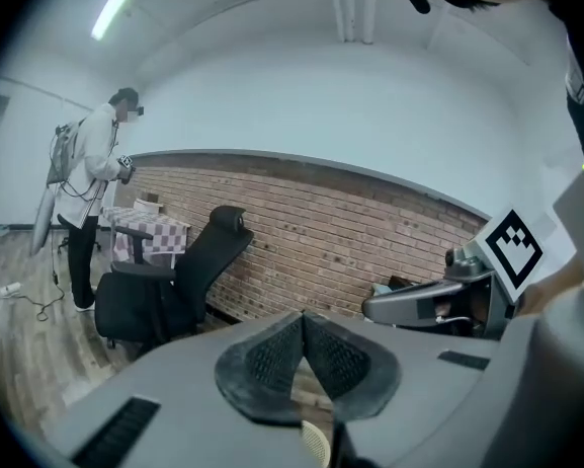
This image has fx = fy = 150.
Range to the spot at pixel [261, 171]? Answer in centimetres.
It's 111.7cm away.
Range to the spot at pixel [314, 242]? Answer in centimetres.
It's 102.1cm away.
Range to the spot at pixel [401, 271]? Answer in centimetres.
It's 87.1cm away.
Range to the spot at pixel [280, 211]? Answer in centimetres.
It's 108.0cm away.
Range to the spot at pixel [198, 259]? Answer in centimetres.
It's 86.0cm away.
